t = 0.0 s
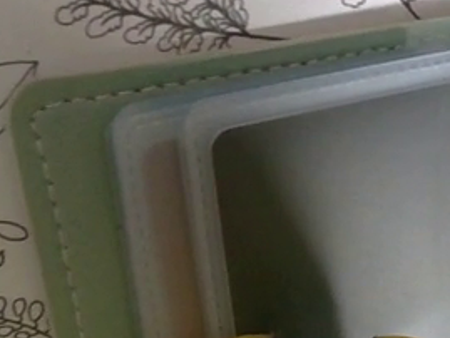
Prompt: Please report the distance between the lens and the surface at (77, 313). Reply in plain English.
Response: It's about 9.4 centimetres away.

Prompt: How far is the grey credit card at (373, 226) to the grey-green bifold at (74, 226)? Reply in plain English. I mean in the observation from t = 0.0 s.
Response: Close to 4.4 centimetres.

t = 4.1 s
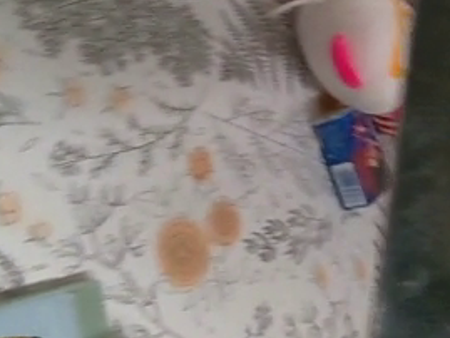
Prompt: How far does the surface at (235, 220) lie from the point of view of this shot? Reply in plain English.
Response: 41.2 centimetres.

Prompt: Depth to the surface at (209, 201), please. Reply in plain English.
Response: Its depth is about 39.7 centimetres.

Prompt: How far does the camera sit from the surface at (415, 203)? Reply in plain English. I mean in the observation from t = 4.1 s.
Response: Estimated at 10.2 centimetres.

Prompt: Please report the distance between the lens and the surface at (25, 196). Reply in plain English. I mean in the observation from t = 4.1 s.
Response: I'd say 30.6 centimetres.

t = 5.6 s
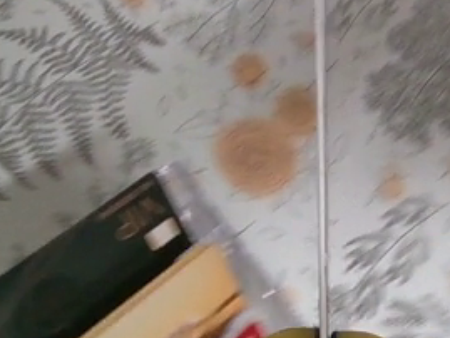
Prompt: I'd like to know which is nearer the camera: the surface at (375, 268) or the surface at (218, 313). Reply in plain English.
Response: The surface at (218, 313), by the look of it.

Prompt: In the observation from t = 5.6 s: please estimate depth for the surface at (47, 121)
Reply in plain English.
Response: I'd estimate 34.7 centimetres.

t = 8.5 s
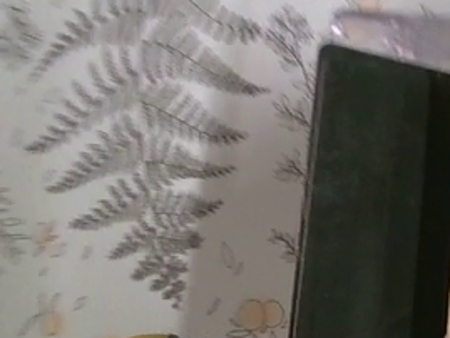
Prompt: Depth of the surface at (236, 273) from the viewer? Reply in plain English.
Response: Roughly 23.1 centimetres.

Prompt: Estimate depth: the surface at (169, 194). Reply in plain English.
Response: 24.5 centimetres.

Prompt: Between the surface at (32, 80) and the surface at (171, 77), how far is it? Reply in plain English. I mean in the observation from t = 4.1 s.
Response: Straight line: 9.5 centimetres.

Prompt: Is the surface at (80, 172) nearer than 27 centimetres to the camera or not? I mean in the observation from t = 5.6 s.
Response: No

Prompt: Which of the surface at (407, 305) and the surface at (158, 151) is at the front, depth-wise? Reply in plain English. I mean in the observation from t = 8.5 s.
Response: Should be the surface at (407, 305).

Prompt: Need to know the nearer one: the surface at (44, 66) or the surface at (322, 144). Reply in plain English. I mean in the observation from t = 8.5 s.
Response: Closer: the surface at (322, 144)

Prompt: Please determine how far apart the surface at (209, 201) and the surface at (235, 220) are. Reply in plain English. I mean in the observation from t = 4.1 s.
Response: Straight line: 2.4 centimetres.

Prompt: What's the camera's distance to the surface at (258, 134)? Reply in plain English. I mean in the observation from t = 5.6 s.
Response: I'd say 36.2 centimetres.

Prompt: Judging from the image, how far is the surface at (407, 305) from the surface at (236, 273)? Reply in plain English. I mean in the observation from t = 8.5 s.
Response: Approximately 8.5 centimetres.

